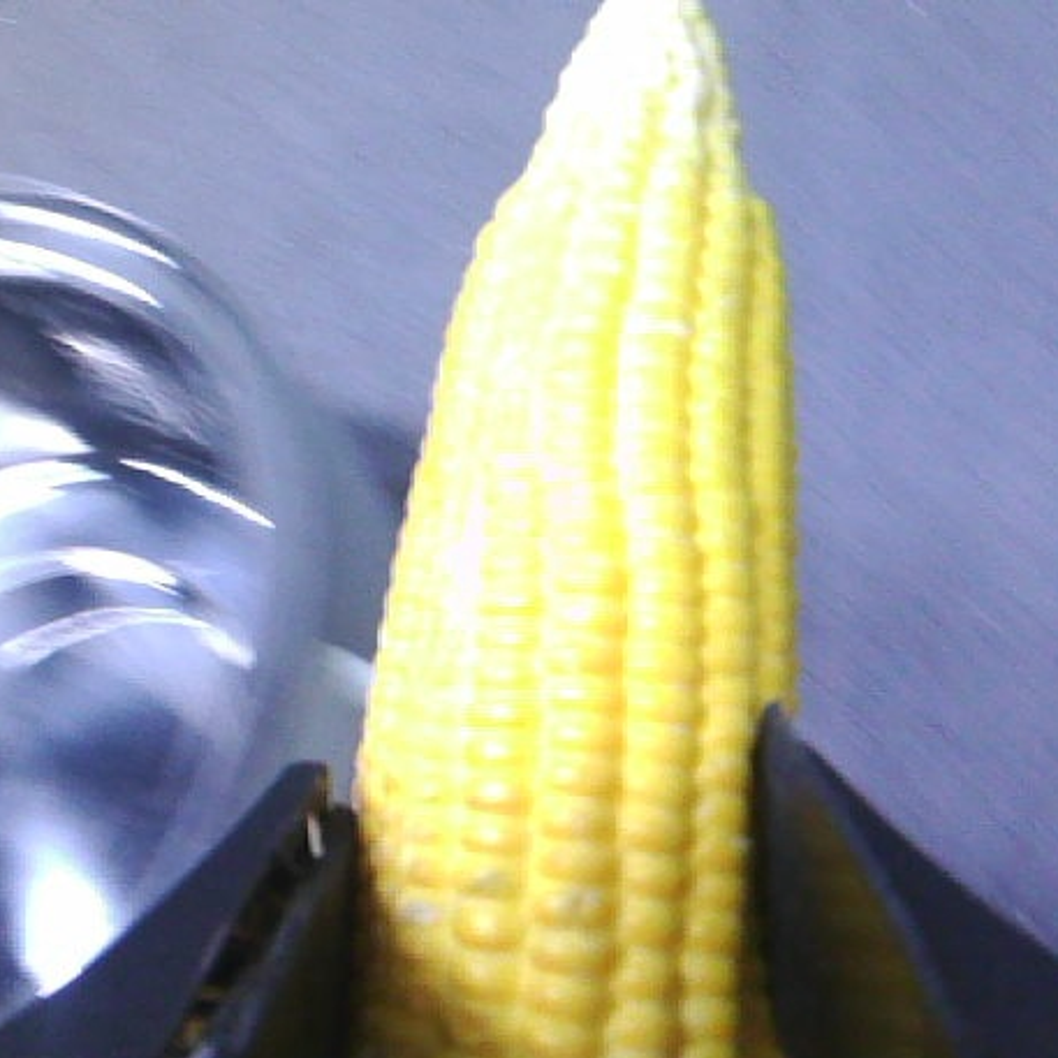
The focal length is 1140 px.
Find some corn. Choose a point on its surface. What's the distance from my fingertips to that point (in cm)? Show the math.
Where the fingertips would meet: pixel (557, 841), depth ≈ 11.7 cm
Corn: pixel (589, 647), depth ≈ 9.7 cm
Ahead = object depth - fingertip depth = 9.7 - 11.7 = -2.0 cm
Right of the fingertips ≈ 0.2 cm
Down from the fingertips ≈ -2.2 cm
Distance = sqrt(ahead^2 + right^2 + down^2) = sqrt((-2.0)^2 + 0.2^2 + (-2.2)^2) = 3.0 cm
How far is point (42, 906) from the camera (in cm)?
28.5
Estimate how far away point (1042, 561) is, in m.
0.337
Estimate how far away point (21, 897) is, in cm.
28.8
